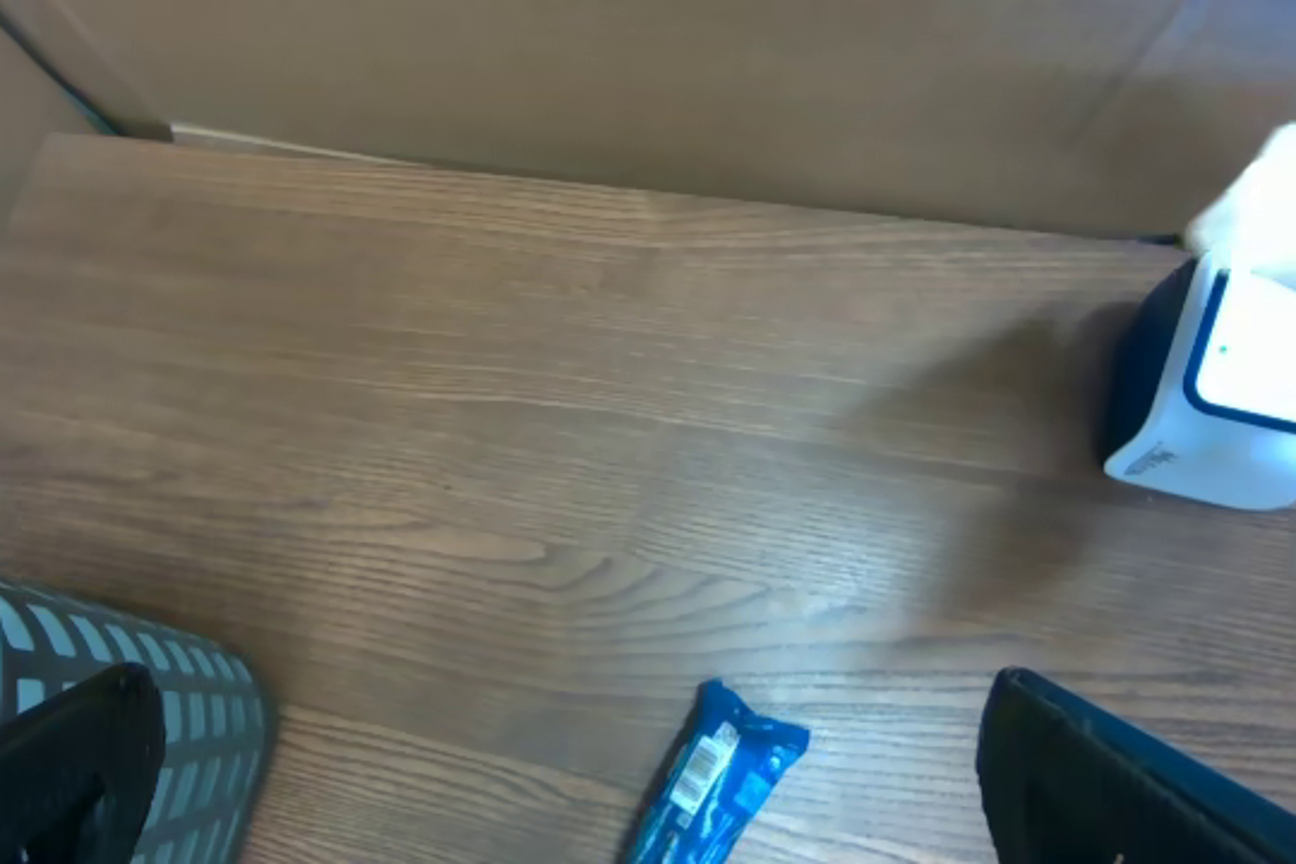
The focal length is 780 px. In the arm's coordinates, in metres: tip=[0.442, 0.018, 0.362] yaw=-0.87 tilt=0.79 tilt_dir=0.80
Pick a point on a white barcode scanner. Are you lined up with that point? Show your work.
White barcode scanner: at (1218, 394)
Spot straight below the gripper: (620, 702)
Gap right in the picture ≈ 0.305 m
Gap up in the picture ≈ 0.149 m
Picture right, in the arm's axes = (cos(yaw), sin(yaw)) = (cos(-0.87), sin(-0.87)) = (0.645, -0.764)
Picture up, in the arm's axes = (-sin(yaw), cos(yaw)) = (0.764, 0.645)
Move = gap right × picture right + gap up × picture up = 0.305 × (0.645, -0.764) + 0.149 × (0.764, 0.645) = (0.311, -0.137) m
New position = tip + move = (0.442, 0.018) + (0.311, -0.137) = (0.753, -0.119) m
Distance to move = √(0.311² + (-0.137)²) = 0.340 m
Lined up (within 0.02 m)? 0.340 ≥ 0.02, so no
